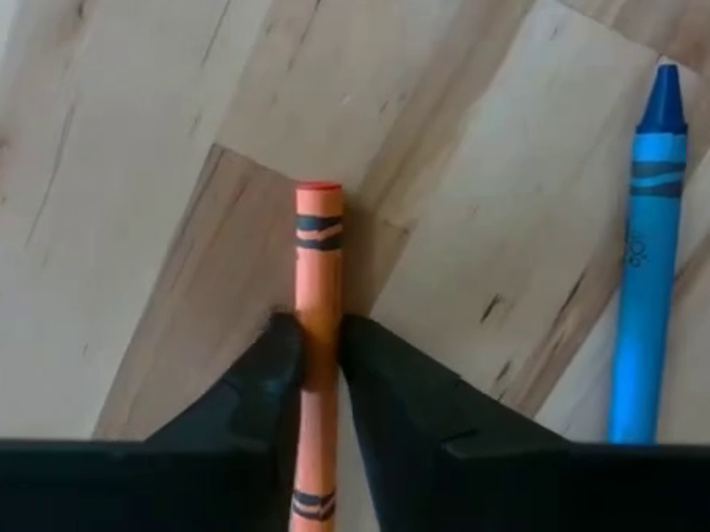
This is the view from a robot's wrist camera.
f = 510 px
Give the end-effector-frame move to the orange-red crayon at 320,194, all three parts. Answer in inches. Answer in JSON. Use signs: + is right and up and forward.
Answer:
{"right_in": -0.2, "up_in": 1.5, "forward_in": -0.8}
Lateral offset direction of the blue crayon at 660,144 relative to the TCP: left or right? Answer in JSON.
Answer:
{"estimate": "right"}
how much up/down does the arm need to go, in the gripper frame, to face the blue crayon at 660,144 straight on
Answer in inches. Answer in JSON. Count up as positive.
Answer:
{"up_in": 1.8}
